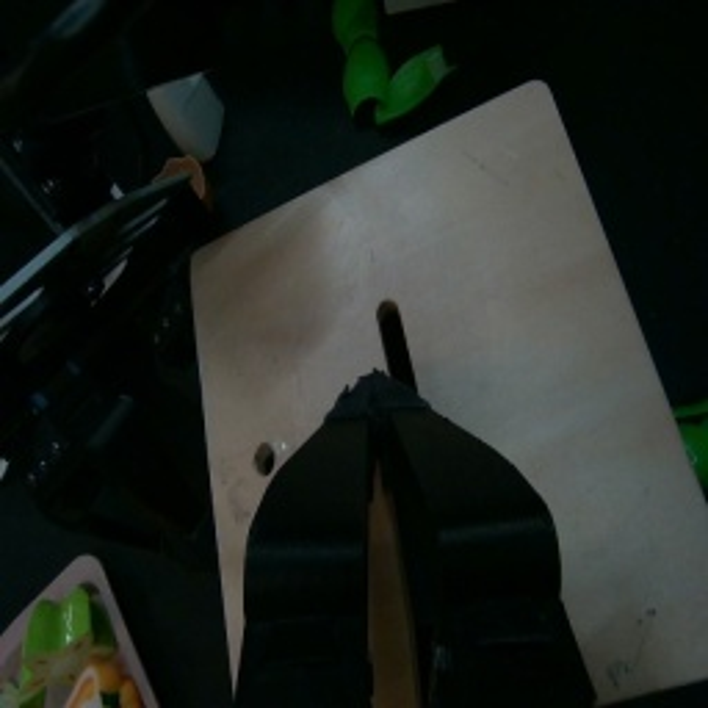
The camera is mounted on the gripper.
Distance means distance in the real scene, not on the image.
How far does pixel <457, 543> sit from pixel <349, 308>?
Straight line: 3.8in.
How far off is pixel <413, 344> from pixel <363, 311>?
roughly 0.8in
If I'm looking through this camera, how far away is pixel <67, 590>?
About 10.6in from the camera.
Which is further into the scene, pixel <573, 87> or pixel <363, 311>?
Pixel <573, 87> lies farther out.
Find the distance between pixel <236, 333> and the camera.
About 6.6in.
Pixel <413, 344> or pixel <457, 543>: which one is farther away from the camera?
My answer is pixel <413, 344>.
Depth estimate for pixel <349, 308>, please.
I'd estimate 6.2in.
